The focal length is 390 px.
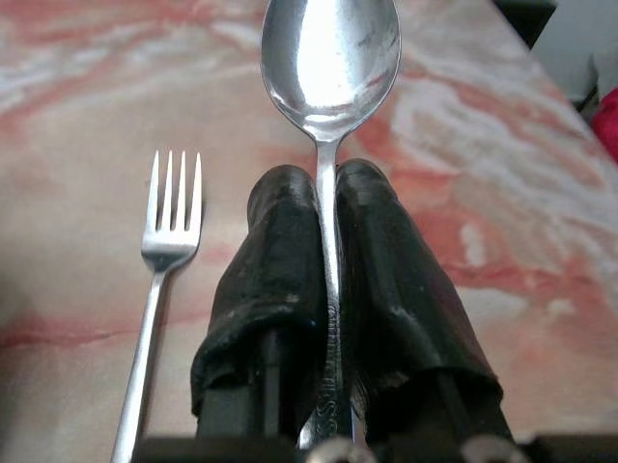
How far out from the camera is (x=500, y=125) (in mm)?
261

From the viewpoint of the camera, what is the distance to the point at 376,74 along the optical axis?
4.44 inches

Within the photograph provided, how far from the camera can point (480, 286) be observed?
0.583ft

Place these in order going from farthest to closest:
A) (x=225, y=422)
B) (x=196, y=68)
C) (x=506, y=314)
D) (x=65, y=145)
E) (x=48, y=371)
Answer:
(x=196, y=68) → (x=65, y=145) → (x=506, y=314) → (x=48, y=371) → (x=225, y=422)

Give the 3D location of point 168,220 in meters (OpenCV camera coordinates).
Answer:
(-0.063, -0.004, 0.178)

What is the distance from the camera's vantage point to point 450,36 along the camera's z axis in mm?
341

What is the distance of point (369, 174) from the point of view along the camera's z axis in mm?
97

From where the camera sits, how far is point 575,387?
0.154 metres

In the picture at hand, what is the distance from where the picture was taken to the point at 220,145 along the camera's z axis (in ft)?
0.712

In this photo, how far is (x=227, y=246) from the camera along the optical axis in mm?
174

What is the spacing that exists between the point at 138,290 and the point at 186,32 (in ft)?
0.733

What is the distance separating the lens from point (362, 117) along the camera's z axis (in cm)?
11.4

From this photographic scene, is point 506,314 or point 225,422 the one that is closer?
point 225,422

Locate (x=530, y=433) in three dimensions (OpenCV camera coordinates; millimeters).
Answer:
(82, 74, 141)

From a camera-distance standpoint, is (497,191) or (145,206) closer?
(145,206)

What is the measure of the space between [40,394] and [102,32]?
10.09 inches

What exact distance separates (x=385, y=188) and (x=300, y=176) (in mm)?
23

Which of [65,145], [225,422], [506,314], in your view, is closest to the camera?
[225,422]

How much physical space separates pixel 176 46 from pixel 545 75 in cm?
29.5

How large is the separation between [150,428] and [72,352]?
1.59 inches

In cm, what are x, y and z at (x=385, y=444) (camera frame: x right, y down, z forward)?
(1.5, 4.0, 7.2)

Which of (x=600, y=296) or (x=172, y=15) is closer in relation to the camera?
(x=600, y=296)

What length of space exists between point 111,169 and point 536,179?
0.239 meters
